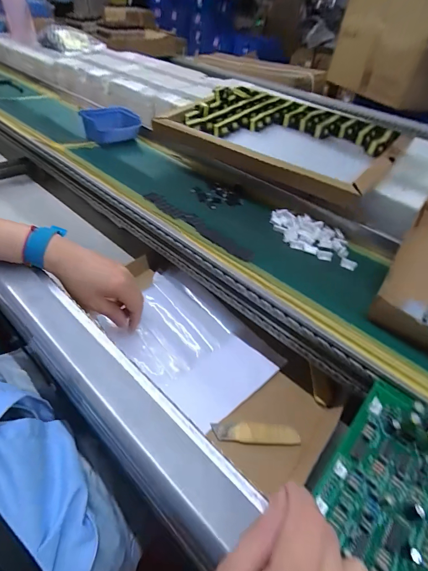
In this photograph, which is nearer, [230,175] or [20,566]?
[20,566]

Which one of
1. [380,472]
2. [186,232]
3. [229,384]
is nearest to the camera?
[380,472]

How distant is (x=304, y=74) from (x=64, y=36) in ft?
3.25

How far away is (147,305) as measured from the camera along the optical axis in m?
0.47

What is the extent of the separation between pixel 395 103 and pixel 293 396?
1.42m

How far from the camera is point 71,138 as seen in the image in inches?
26.52

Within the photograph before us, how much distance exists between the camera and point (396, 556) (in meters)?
0.20

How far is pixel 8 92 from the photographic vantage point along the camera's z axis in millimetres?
888

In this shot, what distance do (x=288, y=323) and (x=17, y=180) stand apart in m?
0.72

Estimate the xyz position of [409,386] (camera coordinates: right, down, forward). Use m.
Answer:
(0.185, 0.096, 0.296)

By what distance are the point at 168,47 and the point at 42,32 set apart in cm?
59.5

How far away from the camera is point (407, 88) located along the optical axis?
120.5cm

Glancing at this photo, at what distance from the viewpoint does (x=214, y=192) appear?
0.55 metres

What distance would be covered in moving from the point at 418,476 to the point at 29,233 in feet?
1.42

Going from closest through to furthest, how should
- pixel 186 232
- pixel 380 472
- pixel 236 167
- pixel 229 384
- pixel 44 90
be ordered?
pixel 380 472 → pixel 229 384 → pixel 186 232 → pixel 236 167 → pixel 44 90

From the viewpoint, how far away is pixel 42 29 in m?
1.17

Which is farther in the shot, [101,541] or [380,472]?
[101,541]

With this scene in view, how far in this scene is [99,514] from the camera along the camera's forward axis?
31.6 cm

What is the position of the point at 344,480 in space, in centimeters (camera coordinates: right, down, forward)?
(9.8, 14.6, 23.4)

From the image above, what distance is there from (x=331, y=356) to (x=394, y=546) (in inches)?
6.39

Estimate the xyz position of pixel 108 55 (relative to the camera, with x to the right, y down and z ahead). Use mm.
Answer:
(-370, -810, 1098)

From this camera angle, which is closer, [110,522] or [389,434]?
[389,434]

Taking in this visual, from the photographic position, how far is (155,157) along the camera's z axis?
650 mm
